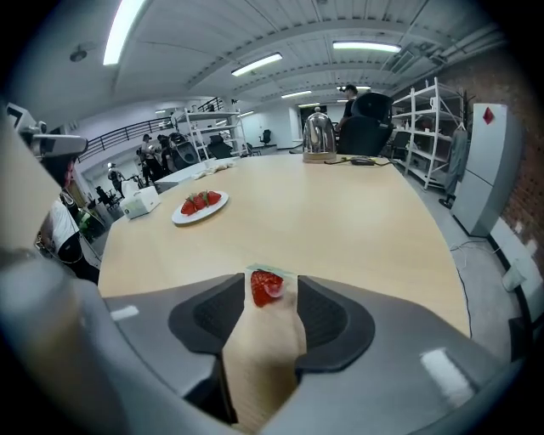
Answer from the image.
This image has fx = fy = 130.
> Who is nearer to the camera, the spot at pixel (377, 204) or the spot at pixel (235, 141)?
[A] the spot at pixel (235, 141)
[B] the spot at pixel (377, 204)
[B]
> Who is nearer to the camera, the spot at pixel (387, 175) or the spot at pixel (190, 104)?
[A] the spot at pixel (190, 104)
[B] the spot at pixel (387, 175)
[B]
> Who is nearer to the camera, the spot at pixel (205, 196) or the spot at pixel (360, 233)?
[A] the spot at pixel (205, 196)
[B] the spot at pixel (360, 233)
[B]
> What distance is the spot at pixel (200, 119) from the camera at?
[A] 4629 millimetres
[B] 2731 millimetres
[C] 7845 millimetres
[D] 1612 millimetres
[B]
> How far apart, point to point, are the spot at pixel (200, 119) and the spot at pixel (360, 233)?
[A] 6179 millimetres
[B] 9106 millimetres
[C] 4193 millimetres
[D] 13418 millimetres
[C]
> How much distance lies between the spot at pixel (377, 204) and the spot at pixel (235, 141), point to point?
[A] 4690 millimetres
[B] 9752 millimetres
[A]
